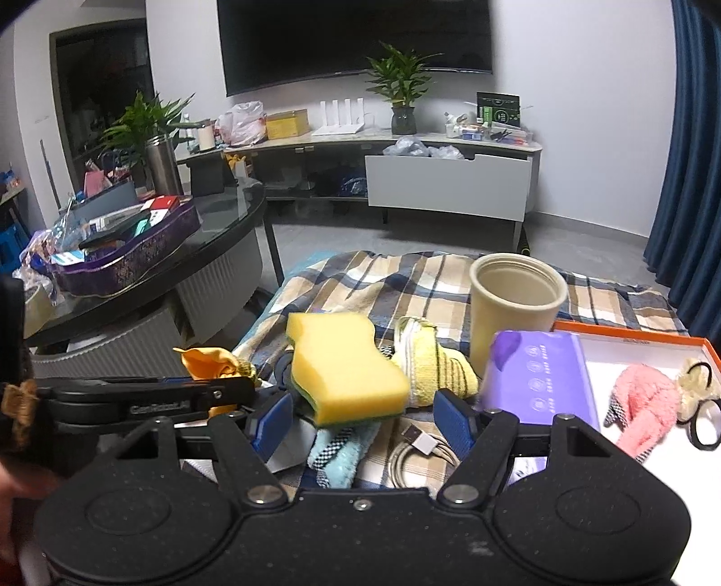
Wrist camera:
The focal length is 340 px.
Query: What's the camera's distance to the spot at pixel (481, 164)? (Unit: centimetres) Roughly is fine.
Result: Somewhere near 103cm.
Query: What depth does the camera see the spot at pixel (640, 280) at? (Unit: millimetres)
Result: Its depth is about 1101mm.
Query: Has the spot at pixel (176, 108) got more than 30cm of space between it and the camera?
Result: Yes.
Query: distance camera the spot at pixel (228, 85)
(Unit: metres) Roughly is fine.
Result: Roughly 1.49m from the viewpoint.
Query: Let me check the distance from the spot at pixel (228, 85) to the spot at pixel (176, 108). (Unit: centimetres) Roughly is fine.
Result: Roughly 112cm in a straight line.
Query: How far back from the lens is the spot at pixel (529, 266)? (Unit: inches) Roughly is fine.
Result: Roughly 12in from the viewpoint.
